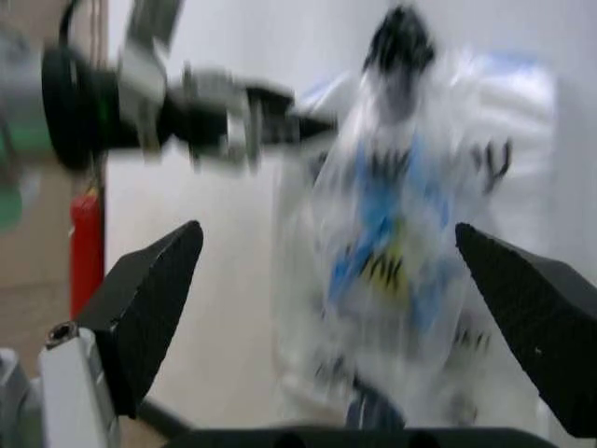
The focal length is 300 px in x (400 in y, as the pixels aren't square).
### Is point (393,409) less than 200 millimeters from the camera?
no

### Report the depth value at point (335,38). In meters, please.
It's 0.478 meters away.

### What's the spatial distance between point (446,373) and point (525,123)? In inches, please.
Around 9.1 inches, point to point.

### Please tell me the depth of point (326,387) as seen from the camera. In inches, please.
About 16.7 inches.

